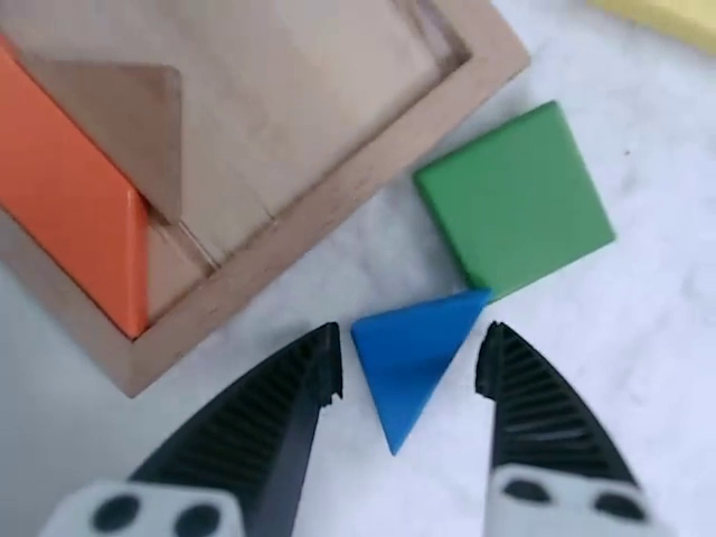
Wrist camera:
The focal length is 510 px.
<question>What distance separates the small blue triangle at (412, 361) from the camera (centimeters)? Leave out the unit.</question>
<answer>12.3</answer>
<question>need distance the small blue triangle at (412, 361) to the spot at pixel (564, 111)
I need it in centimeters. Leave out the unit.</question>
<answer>7.3</answer>
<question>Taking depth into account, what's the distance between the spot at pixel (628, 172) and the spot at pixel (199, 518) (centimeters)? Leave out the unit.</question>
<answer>12.3</answer>
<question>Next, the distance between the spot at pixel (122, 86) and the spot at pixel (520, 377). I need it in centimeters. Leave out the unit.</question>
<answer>10.8</answer>
